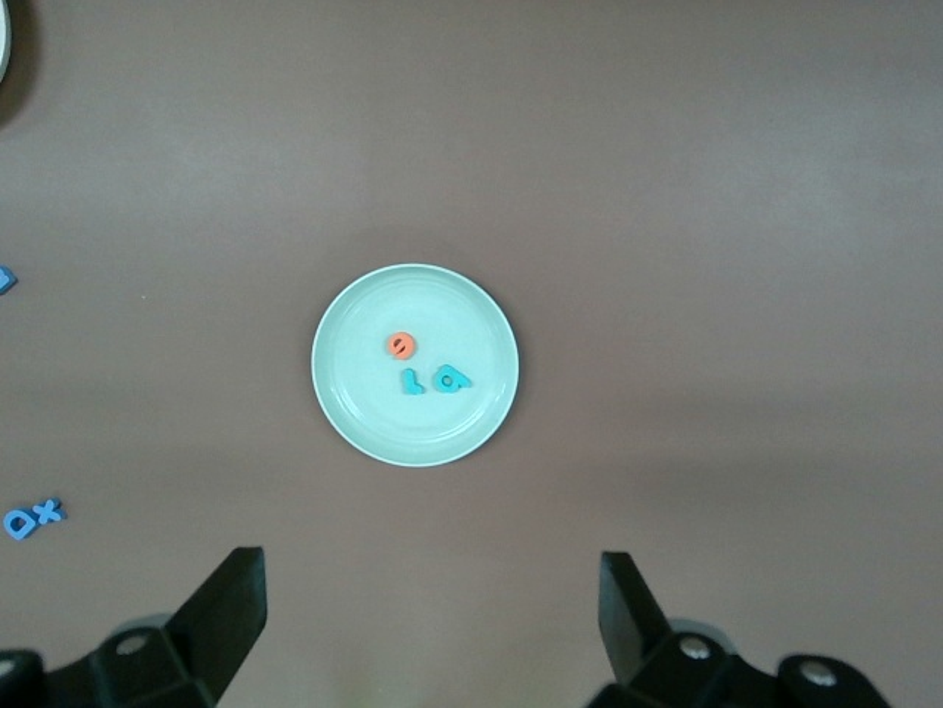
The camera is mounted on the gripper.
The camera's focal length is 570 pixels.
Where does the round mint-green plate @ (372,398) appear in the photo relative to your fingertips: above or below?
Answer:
Above.
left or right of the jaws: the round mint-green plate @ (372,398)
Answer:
Left.
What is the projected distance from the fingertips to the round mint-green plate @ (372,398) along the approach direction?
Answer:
40.5 cm.
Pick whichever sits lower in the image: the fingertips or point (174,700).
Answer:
Point (174,700).
